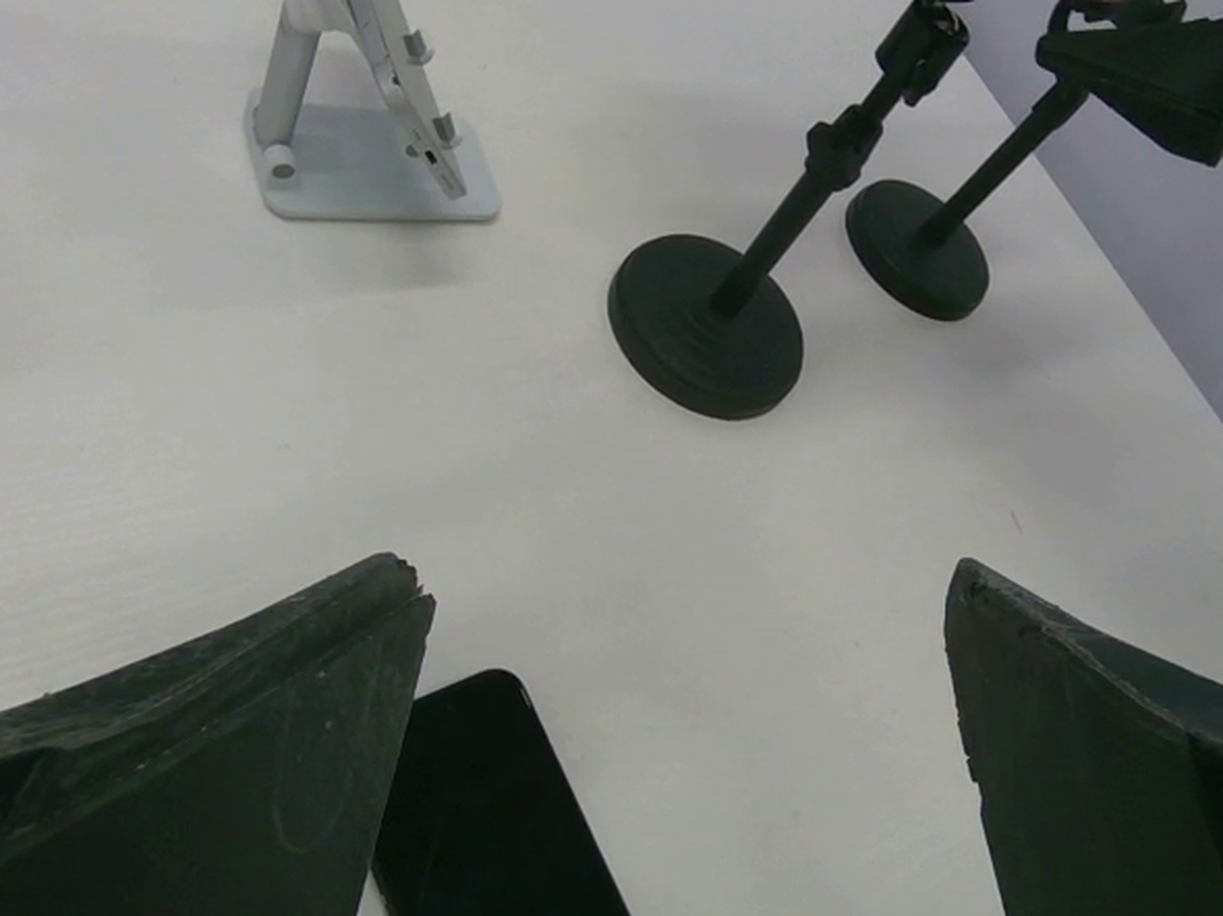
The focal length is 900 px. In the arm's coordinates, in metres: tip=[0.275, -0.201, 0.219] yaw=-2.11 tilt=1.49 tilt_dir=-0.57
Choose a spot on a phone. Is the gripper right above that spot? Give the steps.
Phone: pixel (492, 875)
Where the gripper would land: (422, 819)
Error right in the picture: about 0.026 m
Error up in the picture: about -0.015 m
Picture right, in the arm's axes = (cos(yaw), sin(yaw)) = (cos(-2.11), sin(-2.11)) = (-0.513, -0.858)
Picture up, in the arm's axes = (-sin(yaw), cos(yaw)) = (0.858, -0.513)
Move = error right * picture right + error up * picture up = 0.026 * (-0.513, -0.858) + (-0.015) * (0.858, -0.513) = (-0.026, -0.015) m
Goal = tip + move = (0.275, -0.201) + (-0.026, -0.015) = (0.249, -0.216) m
Distance to move = sqrt((-0.026)^2 + (-0.015)^2) = 0.030 m
Lined up (within 0.02 m)? 0.030 >= 0.02, so no
